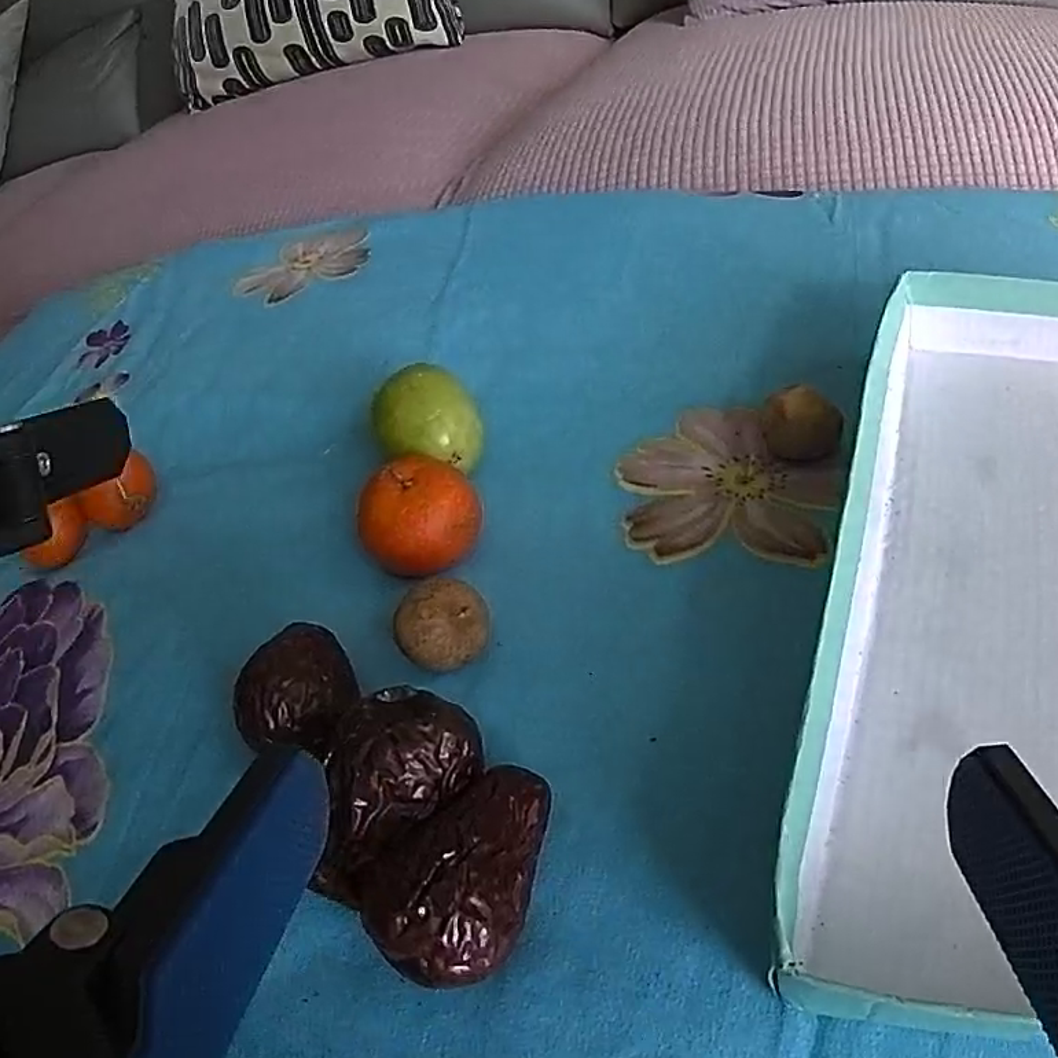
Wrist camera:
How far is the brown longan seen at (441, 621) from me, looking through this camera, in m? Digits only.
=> 0.223
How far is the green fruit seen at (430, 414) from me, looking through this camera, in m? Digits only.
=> 0.279
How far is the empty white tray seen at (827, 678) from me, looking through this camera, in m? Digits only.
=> 0.176
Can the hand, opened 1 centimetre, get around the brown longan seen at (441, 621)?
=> No.
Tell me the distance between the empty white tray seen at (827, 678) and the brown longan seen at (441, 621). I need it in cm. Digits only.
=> 10.5
